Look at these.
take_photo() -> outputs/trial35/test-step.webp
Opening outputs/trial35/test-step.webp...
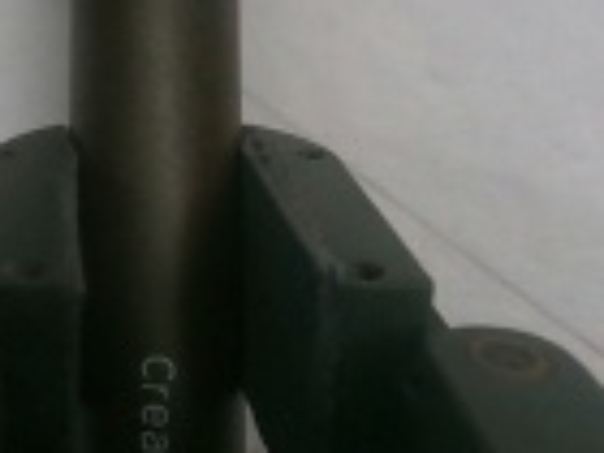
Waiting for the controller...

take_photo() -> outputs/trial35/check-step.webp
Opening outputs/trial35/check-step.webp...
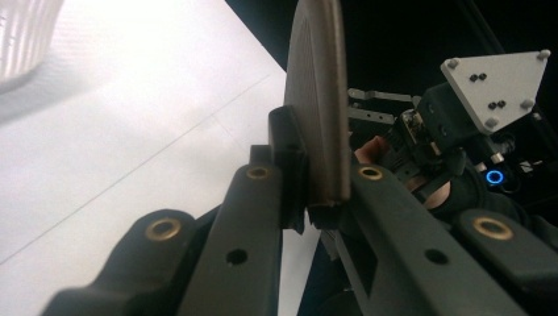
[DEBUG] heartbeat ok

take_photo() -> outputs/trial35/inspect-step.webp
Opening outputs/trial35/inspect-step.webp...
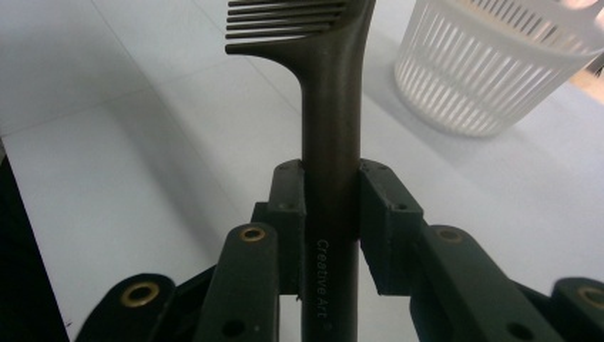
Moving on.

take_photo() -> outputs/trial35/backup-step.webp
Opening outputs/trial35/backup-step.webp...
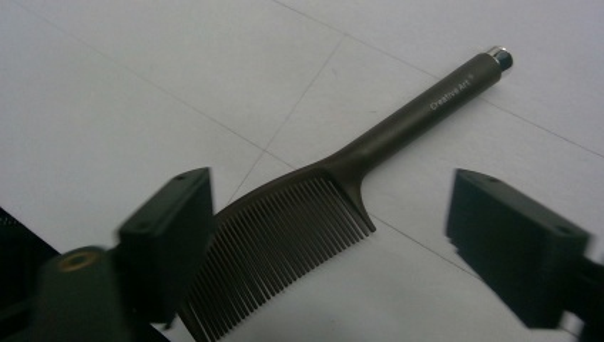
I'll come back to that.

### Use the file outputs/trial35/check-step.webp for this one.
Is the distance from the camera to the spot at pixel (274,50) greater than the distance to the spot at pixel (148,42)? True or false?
true

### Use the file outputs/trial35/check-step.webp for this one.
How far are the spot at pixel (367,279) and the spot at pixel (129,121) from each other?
It's about 246 mm.

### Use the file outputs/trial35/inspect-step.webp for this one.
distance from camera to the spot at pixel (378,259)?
I'd estimate 79 mm.

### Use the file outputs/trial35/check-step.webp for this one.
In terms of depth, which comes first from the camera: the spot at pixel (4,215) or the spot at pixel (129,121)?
The spot at pixel (4,215) is nearer.

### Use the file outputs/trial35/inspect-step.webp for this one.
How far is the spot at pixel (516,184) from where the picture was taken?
258 mm or so.

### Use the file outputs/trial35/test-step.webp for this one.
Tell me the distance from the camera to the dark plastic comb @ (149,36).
The camera is 88 mm from the dark plastic comb @ (149,36).

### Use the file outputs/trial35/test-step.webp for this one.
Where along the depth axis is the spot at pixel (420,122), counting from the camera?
Around 126 mm.

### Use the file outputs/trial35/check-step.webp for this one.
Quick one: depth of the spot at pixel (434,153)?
221 mm, roughly.

